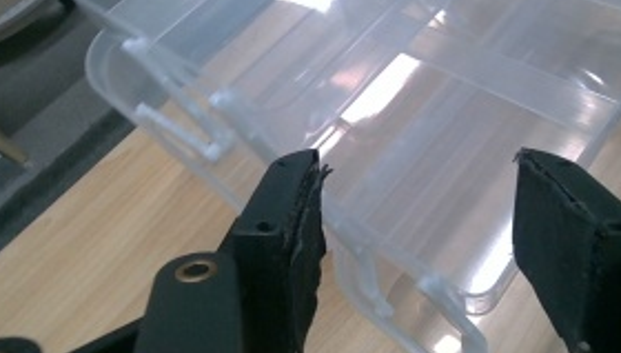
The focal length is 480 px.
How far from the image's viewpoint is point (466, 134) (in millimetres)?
356

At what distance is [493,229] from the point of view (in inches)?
12.38

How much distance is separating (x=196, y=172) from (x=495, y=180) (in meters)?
0.235

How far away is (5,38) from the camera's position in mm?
1761

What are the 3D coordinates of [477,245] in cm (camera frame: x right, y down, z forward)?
(11.2, 4.6, 31.2)

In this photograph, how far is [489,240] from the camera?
0.311 meters

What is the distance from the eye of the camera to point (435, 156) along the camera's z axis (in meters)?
0.354

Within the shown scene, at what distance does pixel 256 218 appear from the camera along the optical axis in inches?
3.09

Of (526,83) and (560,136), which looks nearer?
(560,136)

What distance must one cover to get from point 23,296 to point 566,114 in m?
0.438

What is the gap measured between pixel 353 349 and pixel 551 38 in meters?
0.289

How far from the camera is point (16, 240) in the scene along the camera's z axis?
0.434 metres

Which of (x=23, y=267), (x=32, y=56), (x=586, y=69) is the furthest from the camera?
(x=32, y=56)

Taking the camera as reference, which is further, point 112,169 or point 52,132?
point 52,132

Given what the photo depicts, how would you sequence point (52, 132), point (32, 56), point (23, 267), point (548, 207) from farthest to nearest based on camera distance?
point (32, 56)
point (52, 132)
point (23, 267)
point (548, 207)

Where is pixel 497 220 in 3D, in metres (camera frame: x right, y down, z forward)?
(0.128, 0.030, 0.316)

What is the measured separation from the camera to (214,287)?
0.221 ft

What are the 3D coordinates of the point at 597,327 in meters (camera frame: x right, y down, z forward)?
(0.045, 0.024, 0.071)

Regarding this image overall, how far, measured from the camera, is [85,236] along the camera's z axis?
415 millimetres

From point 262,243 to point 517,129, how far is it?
1.050 ft

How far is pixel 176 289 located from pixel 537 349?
0.877 ft

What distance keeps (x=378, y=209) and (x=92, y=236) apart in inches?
9.23

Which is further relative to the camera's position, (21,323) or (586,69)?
(21,323)
